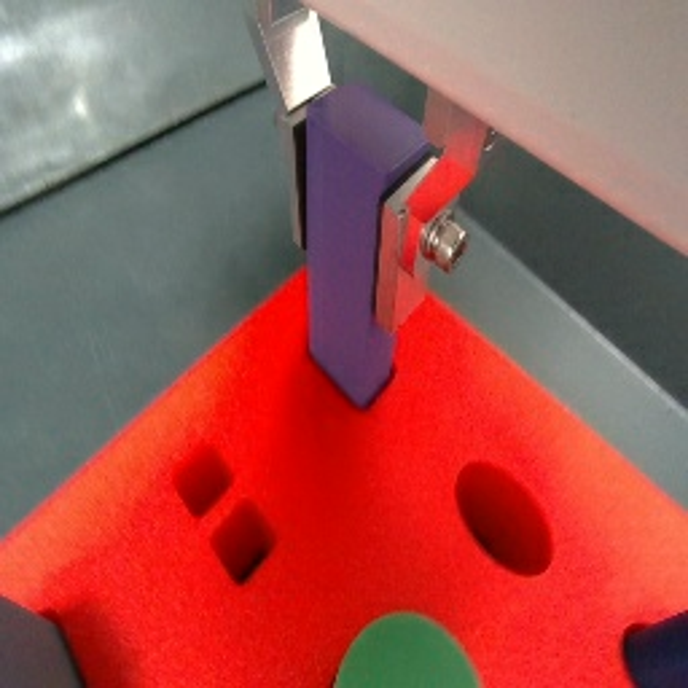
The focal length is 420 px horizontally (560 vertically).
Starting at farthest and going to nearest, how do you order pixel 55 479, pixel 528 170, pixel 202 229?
pixel 202 229 > pixel 528 170 > pixel 55 479

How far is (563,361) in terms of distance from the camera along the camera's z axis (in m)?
0.246

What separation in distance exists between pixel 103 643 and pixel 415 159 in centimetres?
14.6

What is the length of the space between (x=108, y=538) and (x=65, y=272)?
0.606ft

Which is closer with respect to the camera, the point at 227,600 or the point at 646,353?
the point at 227,600

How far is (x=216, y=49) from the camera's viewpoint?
1.178ft

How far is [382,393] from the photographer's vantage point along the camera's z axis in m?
0.186

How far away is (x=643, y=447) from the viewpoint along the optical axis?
22.1 centimetres

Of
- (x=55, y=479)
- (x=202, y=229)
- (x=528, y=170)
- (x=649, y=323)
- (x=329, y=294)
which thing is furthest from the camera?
(x=202, y=229)

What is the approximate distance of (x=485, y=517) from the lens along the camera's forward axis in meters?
0.183

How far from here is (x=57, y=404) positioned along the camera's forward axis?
229mm

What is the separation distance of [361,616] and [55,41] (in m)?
0.361

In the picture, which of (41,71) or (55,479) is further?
(41,71)

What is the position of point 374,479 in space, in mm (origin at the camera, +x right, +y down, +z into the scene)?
(15, 41, 167)

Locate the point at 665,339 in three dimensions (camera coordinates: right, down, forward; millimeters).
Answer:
(182, -2, 230)

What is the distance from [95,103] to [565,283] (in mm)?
351

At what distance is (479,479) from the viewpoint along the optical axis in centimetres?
17.7

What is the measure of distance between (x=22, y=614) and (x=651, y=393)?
29.5 centimetres

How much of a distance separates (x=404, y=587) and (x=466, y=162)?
0.103m

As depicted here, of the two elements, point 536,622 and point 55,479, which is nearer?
point 536,622

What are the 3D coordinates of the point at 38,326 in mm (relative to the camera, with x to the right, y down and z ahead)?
(-181, -8, 254)

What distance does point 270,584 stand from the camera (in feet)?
0.453

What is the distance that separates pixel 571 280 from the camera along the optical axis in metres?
0.260
